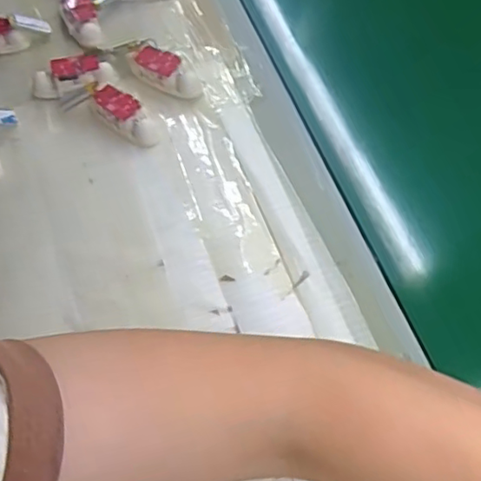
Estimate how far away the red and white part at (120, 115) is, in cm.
45.7
